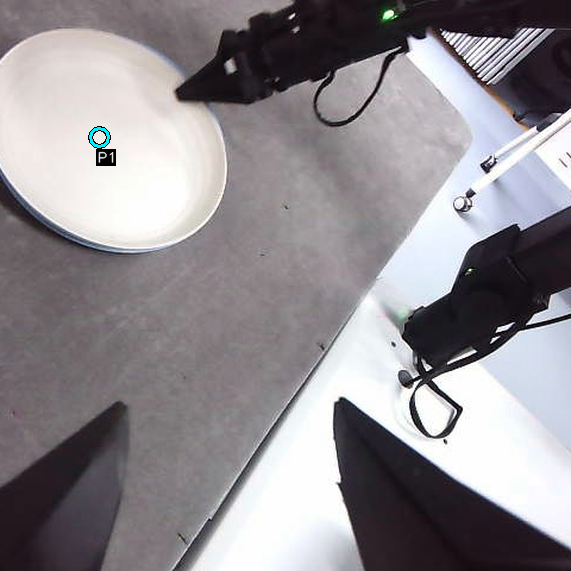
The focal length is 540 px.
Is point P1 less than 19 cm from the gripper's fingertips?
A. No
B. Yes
A. No
